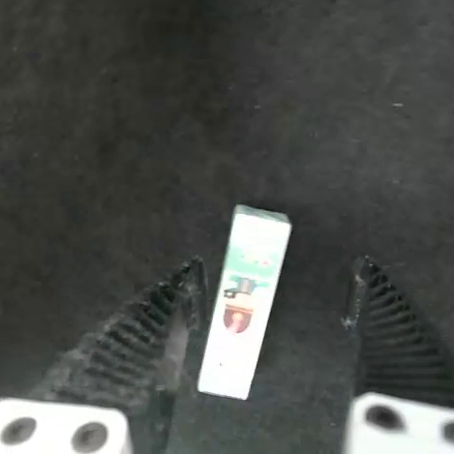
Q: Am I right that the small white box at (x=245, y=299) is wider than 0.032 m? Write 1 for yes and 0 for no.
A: 0
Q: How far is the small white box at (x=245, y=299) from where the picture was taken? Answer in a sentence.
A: The small white box at (x=245, y=299) sits 14.3 cm from the camera.
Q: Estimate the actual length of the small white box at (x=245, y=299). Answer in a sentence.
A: The overall length of the small white box at (x=245, y=299) works out to 6.7 cm.
